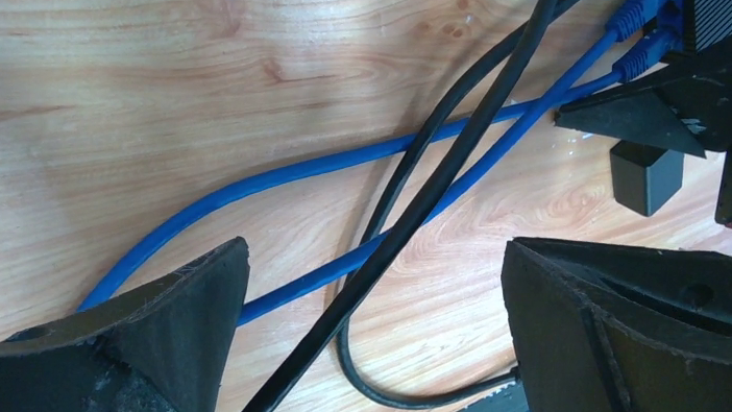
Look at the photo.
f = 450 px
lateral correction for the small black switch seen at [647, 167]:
Right
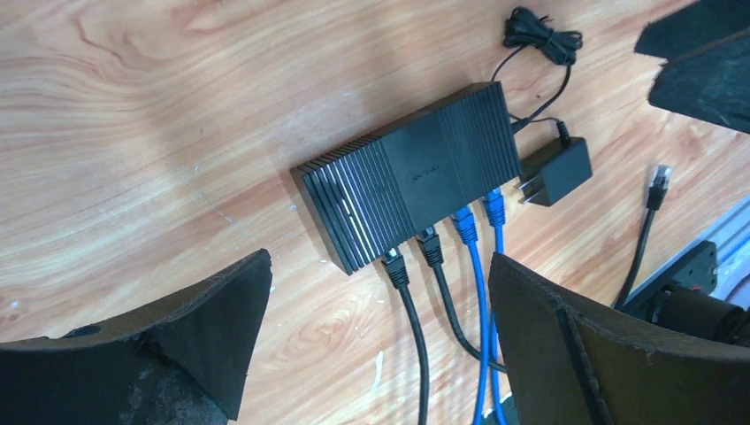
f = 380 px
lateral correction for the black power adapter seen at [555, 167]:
Right
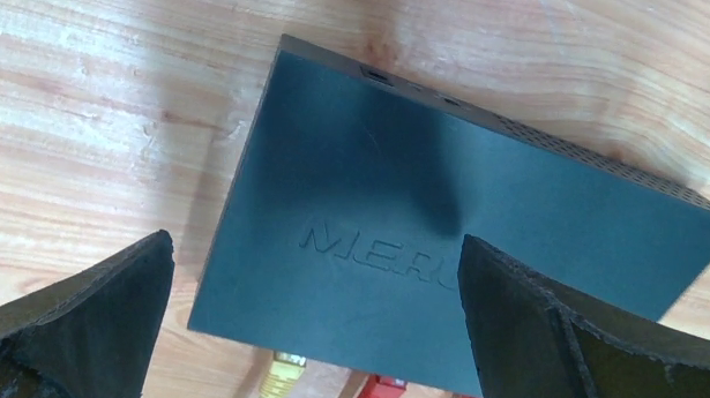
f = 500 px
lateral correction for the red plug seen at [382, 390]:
Right
